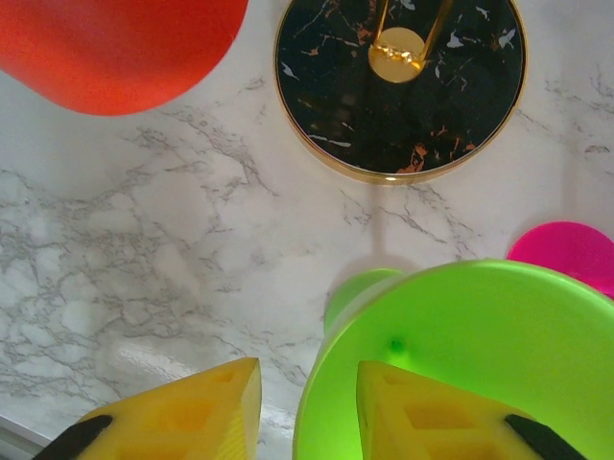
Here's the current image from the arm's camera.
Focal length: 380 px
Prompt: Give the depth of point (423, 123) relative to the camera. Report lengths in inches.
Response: From the viewpoint of this photo, point (423, 123) is 8.9 in away.

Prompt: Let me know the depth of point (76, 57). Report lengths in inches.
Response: In this image, the depth of point (76, 57) is roughly 3.5 in.

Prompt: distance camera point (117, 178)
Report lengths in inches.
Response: The camera sees point (117, 178) at a depth of 10.2 in.

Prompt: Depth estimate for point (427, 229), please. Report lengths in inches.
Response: In this image, the depth of point (427, 229) is roughly 9.5 in.

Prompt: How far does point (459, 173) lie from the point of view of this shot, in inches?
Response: The depth of point (459, 173) is 9.6 in.

